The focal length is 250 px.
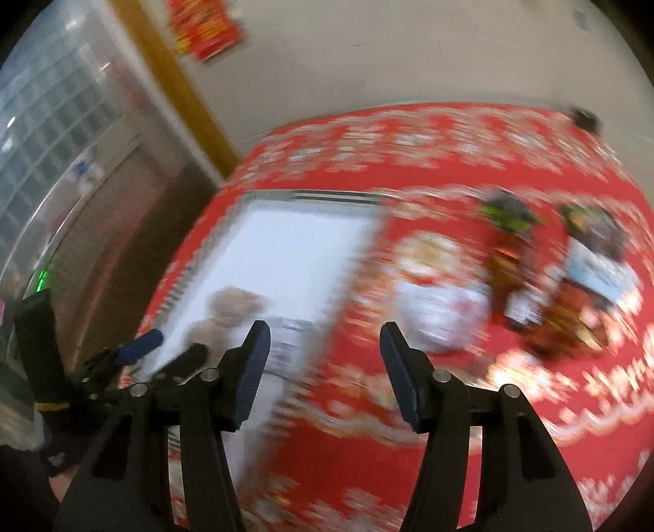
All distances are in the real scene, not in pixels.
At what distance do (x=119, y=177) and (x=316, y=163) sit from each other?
486 millimetres

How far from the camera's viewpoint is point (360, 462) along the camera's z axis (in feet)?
0.497

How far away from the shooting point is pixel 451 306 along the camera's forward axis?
179 millimetres

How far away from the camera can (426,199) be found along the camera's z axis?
0.276 meters

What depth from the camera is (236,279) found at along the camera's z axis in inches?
12.14

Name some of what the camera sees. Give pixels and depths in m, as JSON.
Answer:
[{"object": "brown bag", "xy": [229, 311], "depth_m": 0.244}, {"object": "packet", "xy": [286, 348], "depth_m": 0.206}]

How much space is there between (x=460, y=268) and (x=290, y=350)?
0.173 meters

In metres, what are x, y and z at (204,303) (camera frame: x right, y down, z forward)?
(-0.159, 0.046, 0.307)

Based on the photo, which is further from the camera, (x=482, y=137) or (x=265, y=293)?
(x=482, y=137)

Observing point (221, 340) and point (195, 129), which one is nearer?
point (221, 340)

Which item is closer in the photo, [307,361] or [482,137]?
[307,361]

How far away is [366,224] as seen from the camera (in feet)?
0.915

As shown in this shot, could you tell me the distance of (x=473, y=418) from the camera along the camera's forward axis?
6.1cm

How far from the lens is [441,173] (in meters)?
0.291

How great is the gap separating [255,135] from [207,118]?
0.165m

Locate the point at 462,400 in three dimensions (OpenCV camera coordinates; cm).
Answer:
(4.2, 4.0, 6.1)

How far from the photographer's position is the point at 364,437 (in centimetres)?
16.3

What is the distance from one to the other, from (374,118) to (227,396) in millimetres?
526
